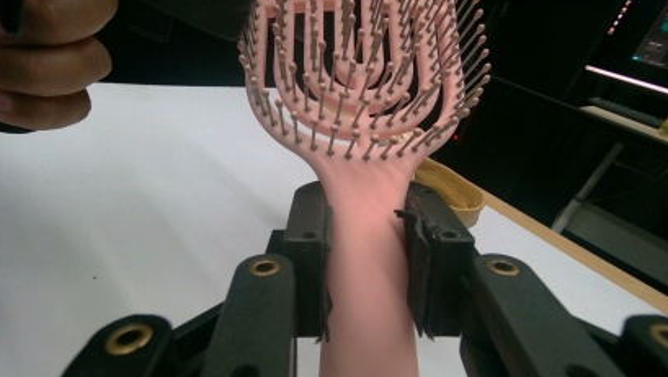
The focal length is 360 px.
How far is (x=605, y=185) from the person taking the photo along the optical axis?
1.389 meters

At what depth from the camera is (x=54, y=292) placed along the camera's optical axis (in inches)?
7.24

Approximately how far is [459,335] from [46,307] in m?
0.199

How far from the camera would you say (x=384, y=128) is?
10.0 cm

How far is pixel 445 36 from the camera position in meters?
0.106

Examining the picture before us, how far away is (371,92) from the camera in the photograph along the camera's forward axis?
101 millimetres

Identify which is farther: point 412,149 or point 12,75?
point 12,75

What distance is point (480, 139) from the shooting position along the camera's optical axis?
5.773 ft

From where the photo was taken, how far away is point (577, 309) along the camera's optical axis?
301 millimetres

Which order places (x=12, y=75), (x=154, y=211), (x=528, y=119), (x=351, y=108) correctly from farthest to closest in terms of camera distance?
(x=528, y=119) → (x=154, y=211) → (x=12, y=75) → (x=351, y=108)

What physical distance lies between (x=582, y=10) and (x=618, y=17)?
0.113 meters

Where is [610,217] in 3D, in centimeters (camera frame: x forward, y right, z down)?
(140.7, 110.2, 11.7)

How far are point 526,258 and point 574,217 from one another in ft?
4.578

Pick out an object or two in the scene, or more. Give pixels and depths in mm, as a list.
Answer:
- hairbrush (360, 115): 96 mm

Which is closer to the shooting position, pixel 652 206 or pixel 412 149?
pixel 412 149

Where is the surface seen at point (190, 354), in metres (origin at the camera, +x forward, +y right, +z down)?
(0.064, -0.026, 0.030)

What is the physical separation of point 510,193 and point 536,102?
698 millimetres

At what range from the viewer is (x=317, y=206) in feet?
0.296
